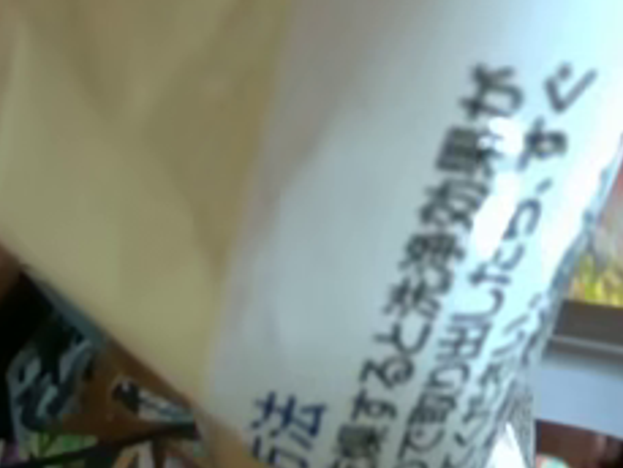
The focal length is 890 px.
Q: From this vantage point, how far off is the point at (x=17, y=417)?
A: Approx. 44.8 centimetres
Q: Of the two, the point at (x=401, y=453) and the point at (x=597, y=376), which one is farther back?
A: The point at (x=597, y=376)
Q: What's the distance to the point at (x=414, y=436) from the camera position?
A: Approx. 6.9 centimetres
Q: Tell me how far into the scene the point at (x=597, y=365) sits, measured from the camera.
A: Approx. 41.3 centimetres
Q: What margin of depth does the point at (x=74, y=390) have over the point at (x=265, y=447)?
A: Approx. 42.3 centimetres
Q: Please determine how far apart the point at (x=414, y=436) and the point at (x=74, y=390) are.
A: Approx. 45.1 centimetres
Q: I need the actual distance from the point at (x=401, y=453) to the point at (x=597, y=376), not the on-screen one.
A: Approx. 36.9 centimetres
